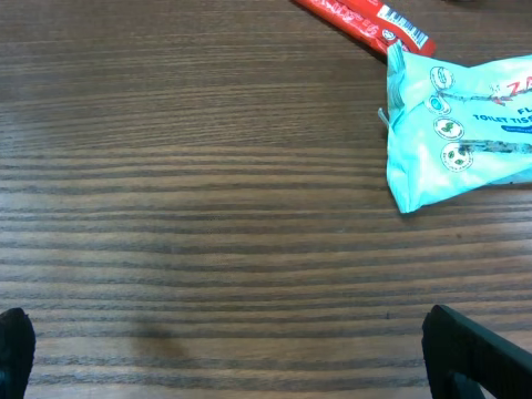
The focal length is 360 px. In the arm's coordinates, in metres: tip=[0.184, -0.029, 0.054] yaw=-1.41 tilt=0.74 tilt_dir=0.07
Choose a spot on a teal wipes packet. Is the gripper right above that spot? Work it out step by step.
Teal wipes packet: pixel (491, 122)
Spot straight below the gripper: (220, 317)
Gap right in the image ≈ 0.128 m
Gap up in the image ≈ 0.092 m
Image right, in the arm's axes = (cos(yaw), sin(yaw)) = (cos(-1.41), sin(-1.41)) = (0.160, -0.987)
Image up, in the arm's axes = (-sin(yaw), cos(yaw)) = (0.987, 0.160)
Move = gap right × image right + gap up × image up = 0.128 × (0.160, -0.987) + 0.092 × (0.987, 0.160) = (0.111, -0.112) m
Goal = tip + move = (0.184, -0.029) + (0.111, -0.112) = (0.295, -0.141) m
Distance to move = √(0.111² + (-0.112)²) = 0.158 m
Lined up (within 0.02 m)? 0.158 ≥ 0.02, so no
